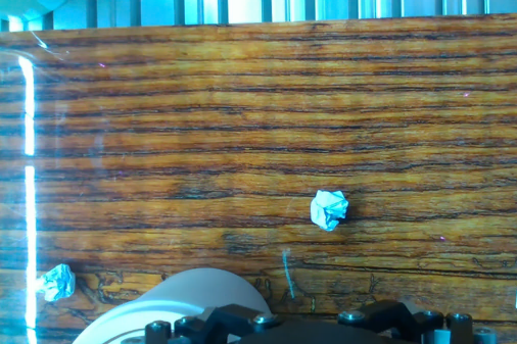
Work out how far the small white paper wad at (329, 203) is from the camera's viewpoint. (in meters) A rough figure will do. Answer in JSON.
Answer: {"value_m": 0.40}
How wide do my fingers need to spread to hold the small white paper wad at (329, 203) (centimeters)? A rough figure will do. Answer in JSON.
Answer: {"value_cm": 3}
